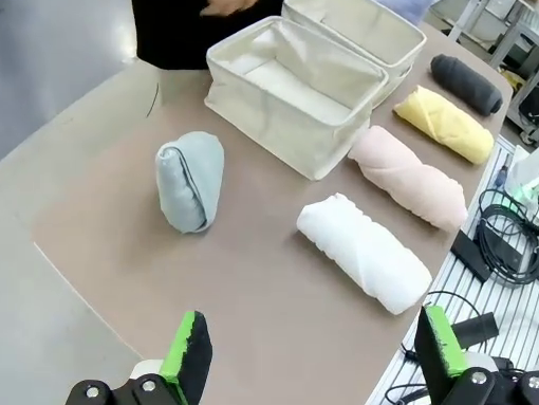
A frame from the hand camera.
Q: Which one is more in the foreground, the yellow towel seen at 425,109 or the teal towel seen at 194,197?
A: teal towel
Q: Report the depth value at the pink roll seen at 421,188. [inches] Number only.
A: 25.1
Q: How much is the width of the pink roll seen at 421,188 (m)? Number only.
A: 0.081
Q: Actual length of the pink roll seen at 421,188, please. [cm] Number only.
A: 23.5
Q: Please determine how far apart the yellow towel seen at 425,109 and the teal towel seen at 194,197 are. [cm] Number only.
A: 51.2
